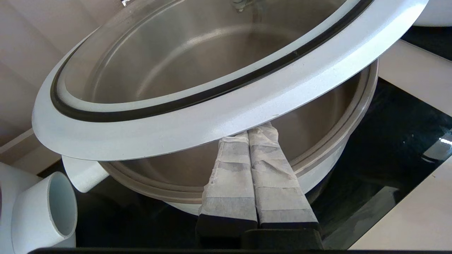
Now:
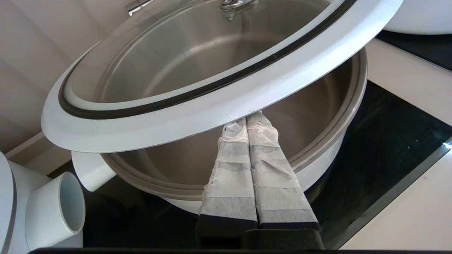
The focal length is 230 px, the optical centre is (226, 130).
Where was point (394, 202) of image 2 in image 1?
[402, 202]
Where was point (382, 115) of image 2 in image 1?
[389, 111]
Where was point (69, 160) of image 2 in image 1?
[59, 159]
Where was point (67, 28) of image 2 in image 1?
[56, 18]
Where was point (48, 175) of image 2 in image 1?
[38, 174]
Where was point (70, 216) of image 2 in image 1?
[60, 219]
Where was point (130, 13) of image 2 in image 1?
[124, 3]
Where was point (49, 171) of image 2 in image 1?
[39, 170]
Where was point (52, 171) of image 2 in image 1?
[42, 170]
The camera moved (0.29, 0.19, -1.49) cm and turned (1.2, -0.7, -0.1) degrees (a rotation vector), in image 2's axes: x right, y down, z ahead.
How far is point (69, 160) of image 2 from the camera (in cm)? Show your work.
Same point in image 1: (59, 159)
Lens distortion: small
Without the rotation = (59, 159) rotated by (-1.2, 0.7, 0.1) degrees = (63, 163)
Disparity in x = 63 − 69 = -6 px, too small to triangulate
Estimated depth ≈ 41.4 cm
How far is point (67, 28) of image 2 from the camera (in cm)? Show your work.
Same point in image 1: (56, 18)
Lens distortion: small
Without the rotation = (56, 18) rotated by (-1.2, 0.7, 0.1) degrees = (62, 25)
Disparity in x = 62 − 67 = -5 px, too small to triangulate
Estimated depth ≈ 37.8 cm
